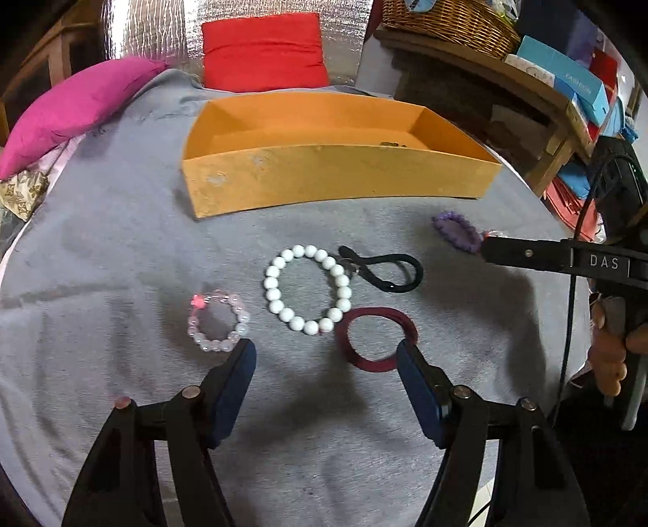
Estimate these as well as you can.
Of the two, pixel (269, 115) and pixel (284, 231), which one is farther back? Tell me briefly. Pixel (269, 115) is the farther one.
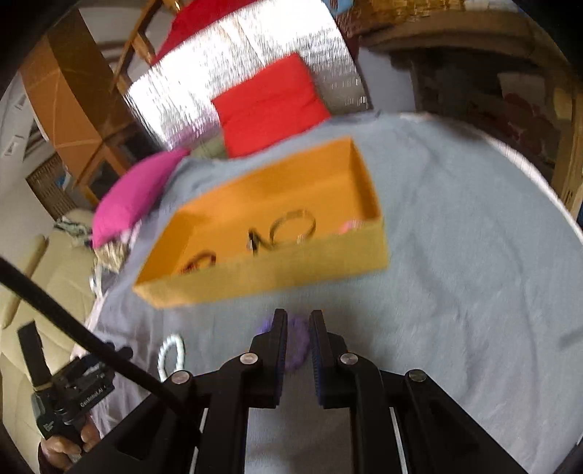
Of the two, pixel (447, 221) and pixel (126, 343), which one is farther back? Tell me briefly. Pixel (126, 343) is the farther one.
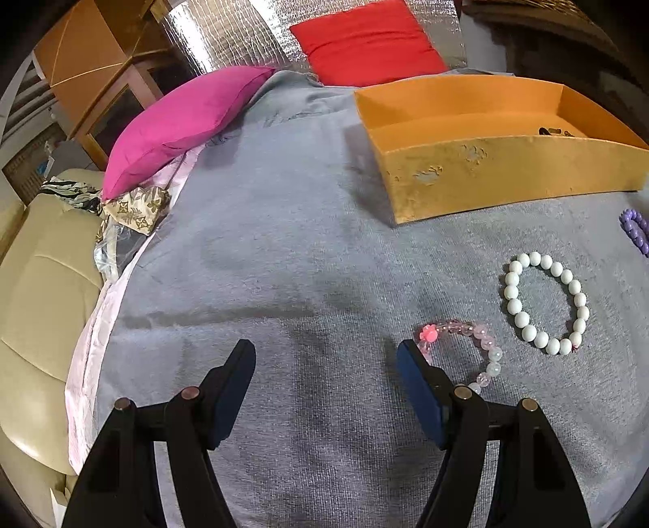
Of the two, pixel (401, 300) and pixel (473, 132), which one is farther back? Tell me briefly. Pixel (473, 132) is the farther one.
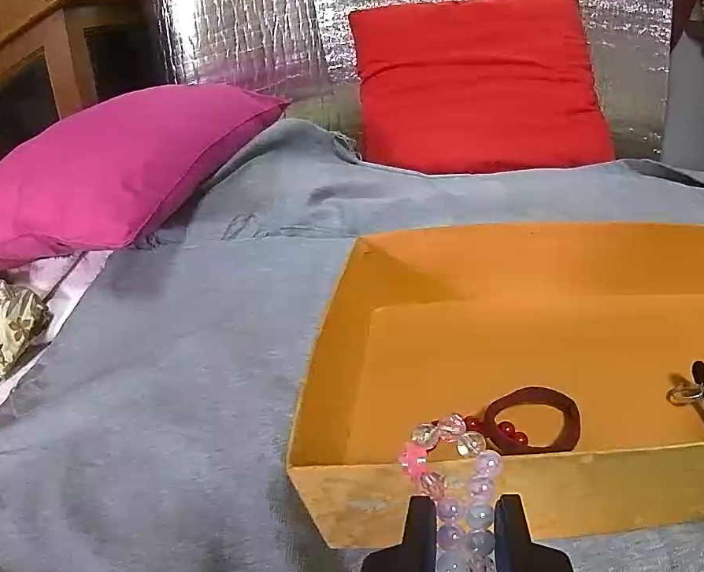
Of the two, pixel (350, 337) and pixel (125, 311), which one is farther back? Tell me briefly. Pixel (125, 311) is the farther one.
